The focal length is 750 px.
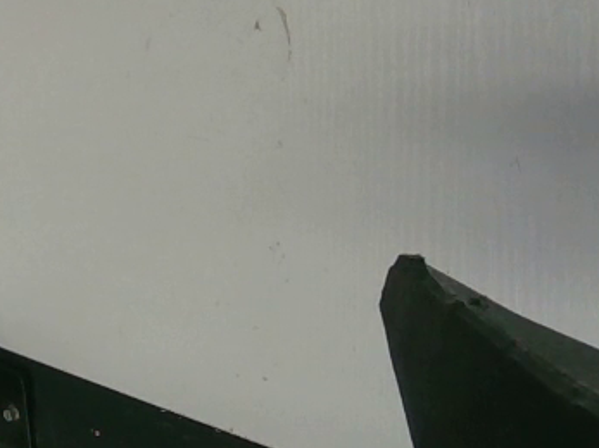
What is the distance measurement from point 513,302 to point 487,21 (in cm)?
11.7

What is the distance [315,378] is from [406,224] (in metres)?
0.103

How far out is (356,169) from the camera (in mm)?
359

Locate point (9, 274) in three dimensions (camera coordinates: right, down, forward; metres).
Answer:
(-0.221, 0.039, 0.545)

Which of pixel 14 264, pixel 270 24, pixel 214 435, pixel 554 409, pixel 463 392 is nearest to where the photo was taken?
pixel 554 409

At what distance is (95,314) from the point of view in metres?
0.494

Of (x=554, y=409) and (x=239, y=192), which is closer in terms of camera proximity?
(x=554, y=409)

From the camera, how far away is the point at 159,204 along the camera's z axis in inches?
17.22

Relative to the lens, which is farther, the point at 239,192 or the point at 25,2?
the point at 25,2

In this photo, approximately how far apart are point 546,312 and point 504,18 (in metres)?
0.121

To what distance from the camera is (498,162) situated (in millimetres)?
322

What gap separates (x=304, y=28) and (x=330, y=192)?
0.263 feet

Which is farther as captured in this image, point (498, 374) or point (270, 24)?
point (270, 24)

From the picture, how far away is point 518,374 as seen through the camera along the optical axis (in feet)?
0.314

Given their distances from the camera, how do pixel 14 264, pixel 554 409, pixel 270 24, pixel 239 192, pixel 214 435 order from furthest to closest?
pixel 14 264 → pixel 214 435 → pixel 239 192 → pixel 270 24 → pixel 554 409

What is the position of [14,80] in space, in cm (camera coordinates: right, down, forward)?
(-19.8, -10.0, 49.2)

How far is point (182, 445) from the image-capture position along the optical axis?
471 millimetres

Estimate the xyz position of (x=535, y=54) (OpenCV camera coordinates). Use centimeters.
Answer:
(9.1, -6.7, 30.4)

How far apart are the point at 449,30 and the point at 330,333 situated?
0.525ft

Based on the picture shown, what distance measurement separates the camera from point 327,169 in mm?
367

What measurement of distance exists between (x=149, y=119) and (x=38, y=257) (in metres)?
0.161

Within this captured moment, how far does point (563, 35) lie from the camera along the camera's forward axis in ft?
0.974

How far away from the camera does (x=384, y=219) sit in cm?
35.7
